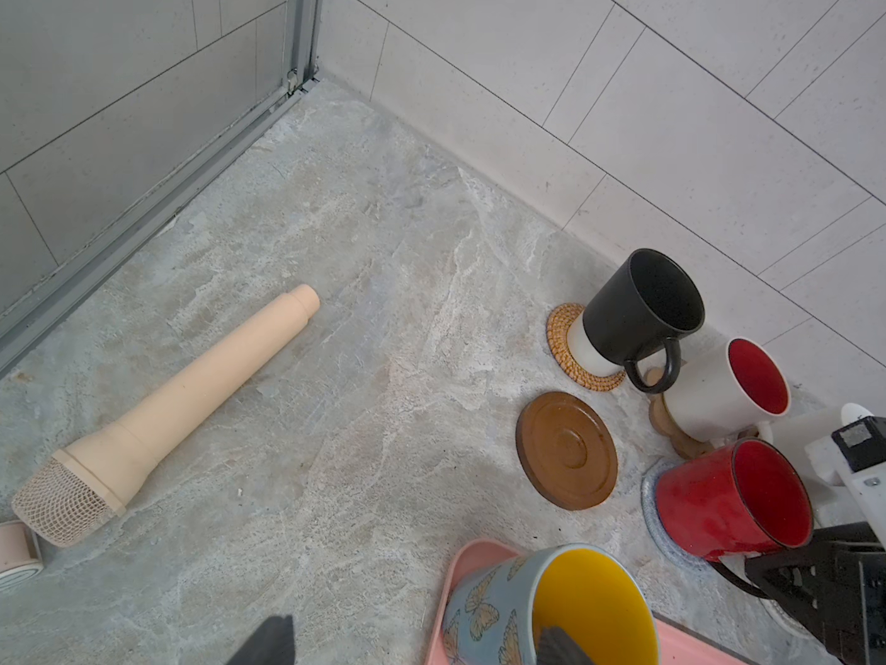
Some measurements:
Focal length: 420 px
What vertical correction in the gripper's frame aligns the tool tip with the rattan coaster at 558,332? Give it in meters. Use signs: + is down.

0.068

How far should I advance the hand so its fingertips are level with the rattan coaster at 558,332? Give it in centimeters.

39.2

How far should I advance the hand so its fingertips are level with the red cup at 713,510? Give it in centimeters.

21.9

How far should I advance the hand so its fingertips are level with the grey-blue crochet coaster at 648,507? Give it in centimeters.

26.3

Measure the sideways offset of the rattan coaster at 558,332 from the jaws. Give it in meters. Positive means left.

-0.168

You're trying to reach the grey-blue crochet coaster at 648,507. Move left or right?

right

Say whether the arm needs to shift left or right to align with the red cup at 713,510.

right

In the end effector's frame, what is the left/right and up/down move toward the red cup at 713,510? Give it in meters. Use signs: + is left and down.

-0.261, 0.159

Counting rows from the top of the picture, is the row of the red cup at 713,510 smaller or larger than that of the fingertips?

smaller

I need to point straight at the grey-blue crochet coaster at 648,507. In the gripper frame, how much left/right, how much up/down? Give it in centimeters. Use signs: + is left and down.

-23.6, 19.4

